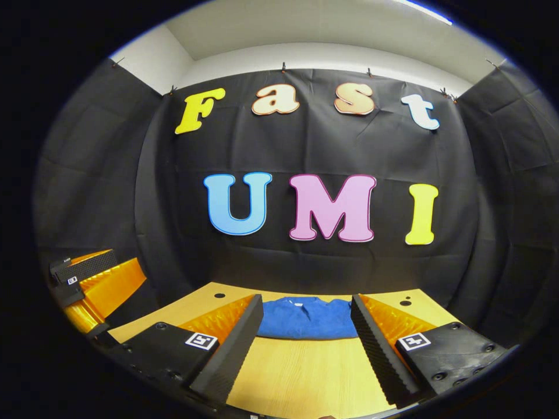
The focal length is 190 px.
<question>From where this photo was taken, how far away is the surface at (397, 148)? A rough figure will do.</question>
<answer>About 68 centimeters from the camera.</answer>
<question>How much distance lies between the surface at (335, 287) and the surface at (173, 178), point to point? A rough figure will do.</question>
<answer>Close to 107 centimeters.</answer>
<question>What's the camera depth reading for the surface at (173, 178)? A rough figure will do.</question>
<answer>Estimated at 91 centimeters.</answer>
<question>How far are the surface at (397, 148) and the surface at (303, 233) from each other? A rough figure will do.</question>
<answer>Estimated: 63 centimeters.</answer>
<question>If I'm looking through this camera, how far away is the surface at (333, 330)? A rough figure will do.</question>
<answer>48 centimeters.</answer>
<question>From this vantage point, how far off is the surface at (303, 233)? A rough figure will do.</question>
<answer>About 79 centimeters from the camera.</answer>
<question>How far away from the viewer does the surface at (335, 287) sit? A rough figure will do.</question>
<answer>The camera is 79 centimeters from the surface at (335, 287).</answer>
